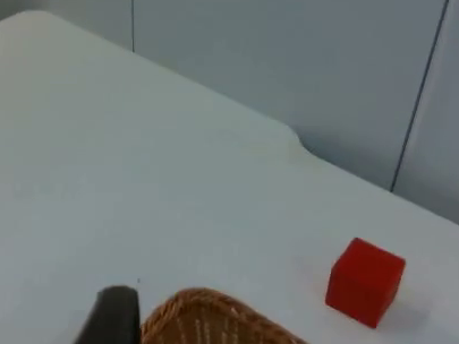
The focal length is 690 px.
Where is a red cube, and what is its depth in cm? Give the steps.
Position in the image: (365, 281)
Endpoints: (347, 315), (380, 248)
Size in the image = √((380 - 347)² + (315 - 248)²) = 75 px
True size ≈ 6.7 cm
Distance from the camera = focal length × true size / size in the image = 690 × 6.7 / 75 = 61.6 cm
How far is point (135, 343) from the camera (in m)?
0.097
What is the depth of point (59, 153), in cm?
81.1
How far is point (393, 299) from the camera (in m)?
0.638
